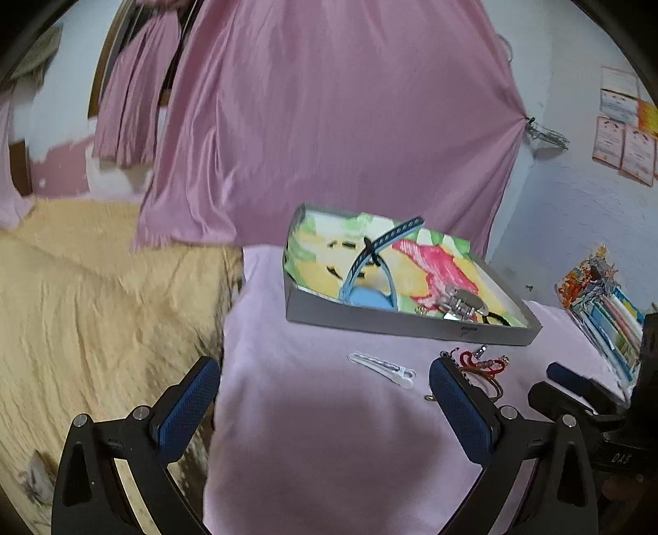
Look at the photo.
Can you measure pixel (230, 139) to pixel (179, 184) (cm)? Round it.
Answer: It comes to 24 centimeters.
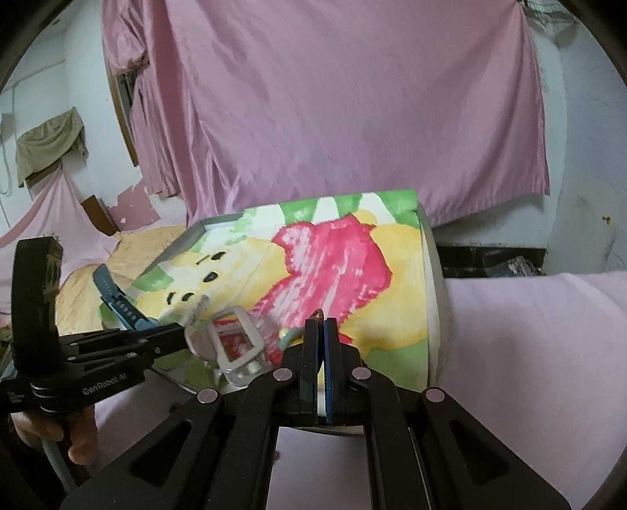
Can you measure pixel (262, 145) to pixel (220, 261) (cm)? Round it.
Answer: It comes to 67 centimeters.
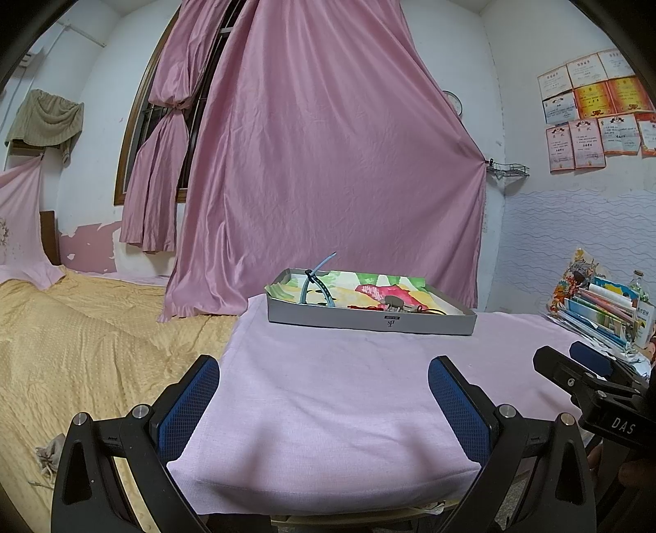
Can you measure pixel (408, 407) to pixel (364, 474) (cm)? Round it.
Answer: It comes to 9 centimeters.
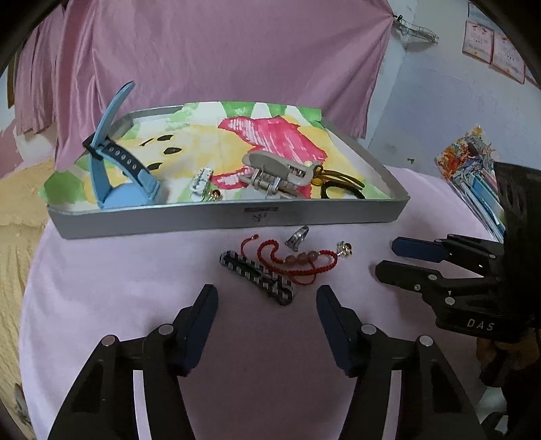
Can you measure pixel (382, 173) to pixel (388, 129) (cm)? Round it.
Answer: It comes to 122 centimeters.
